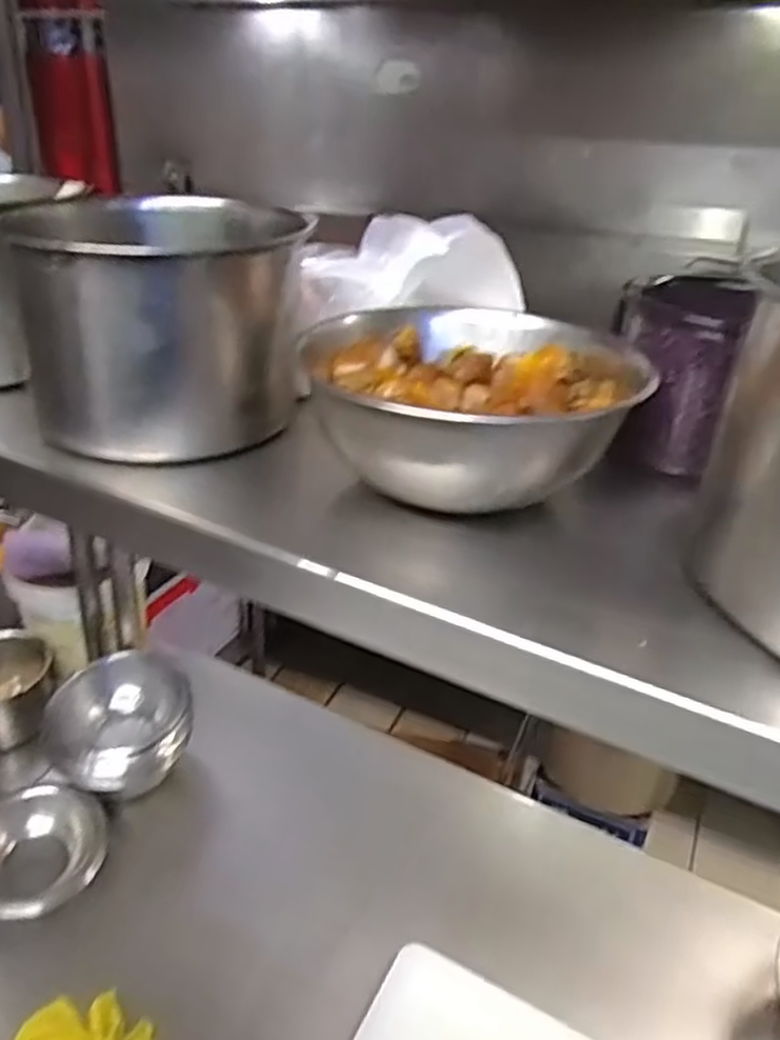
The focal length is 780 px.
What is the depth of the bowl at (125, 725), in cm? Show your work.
Edges: (42, 725), (193, 725)
Physical size: about 18.1 cm
Apparent size = 193 - 42 = 151 px
Distance = focal length * physical size / apparent size = 780 * 18.1 / 151 = 93.5 cm
